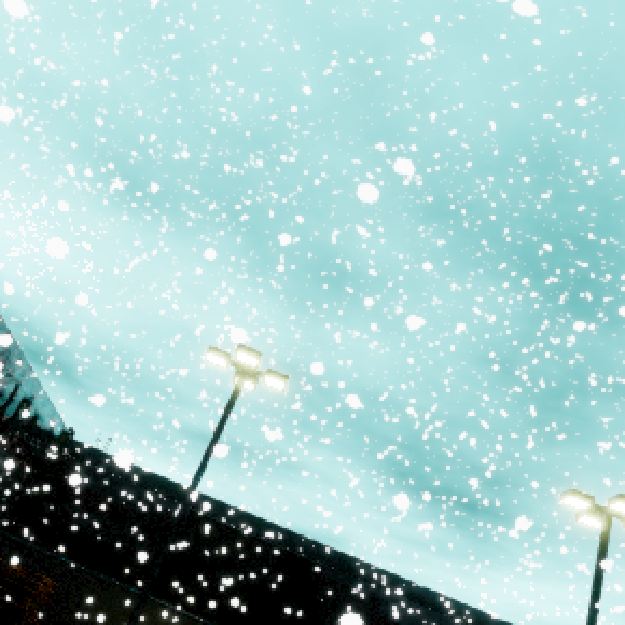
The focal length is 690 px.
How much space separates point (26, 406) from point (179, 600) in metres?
12.4

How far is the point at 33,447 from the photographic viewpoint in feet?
119

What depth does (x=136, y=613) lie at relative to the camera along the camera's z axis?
1640 cm

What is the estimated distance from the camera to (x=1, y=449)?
1278 inches

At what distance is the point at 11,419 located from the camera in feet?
106

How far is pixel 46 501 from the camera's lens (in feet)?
131

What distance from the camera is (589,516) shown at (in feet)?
65.0

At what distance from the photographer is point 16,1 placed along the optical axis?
4.58 metres

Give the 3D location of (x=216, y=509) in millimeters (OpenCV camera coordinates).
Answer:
(-5894, 11889, 40812)

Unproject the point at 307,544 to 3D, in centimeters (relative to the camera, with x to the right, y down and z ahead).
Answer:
(-48, 1377, 4062)

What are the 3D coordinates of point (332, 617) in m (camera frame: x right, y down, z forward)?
(0.80, 13.95, 31.34)

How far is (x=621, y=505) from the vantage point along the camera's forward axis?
726 inches

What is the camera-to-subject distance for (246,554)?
29637 millimetres
